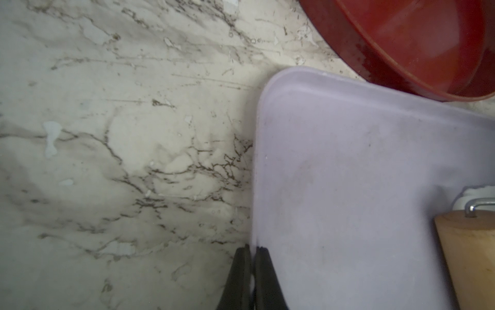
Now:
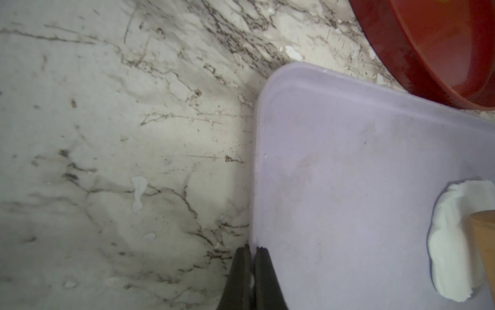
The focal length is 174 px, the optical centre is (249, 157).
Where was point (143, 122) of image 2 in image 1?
[54, 67]
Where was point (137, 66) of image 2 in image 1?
[45, 11]
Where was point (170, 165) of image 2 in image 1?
[87, 110]
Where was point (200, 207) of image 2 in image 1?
[126, 152]
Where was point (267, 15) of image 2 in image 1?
out of view
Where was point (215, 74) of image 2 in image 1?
[135, 18]
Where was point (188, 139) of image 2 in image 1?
[108, 83]
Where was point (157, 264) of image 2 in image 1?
[77, 212]
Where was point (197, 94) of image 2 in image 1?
[116, 38]
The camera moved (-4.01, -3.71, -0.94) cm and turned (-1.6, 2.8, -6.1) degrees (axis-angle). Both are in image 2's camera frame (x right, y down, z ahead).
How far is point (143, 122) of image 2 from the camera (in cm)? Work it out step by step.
Same point in image 1: (54, 67)
Lens distortion: small, but non-square pixels can throw off triangulation
Depth ≈ 8.8 cm
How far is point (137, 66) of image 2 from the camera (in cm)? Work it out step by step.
Same point in image 1: (45, 11)
Lens distortion: small, but non-square pixels can throw off triangulation
Depth ≈ 8.8 cm
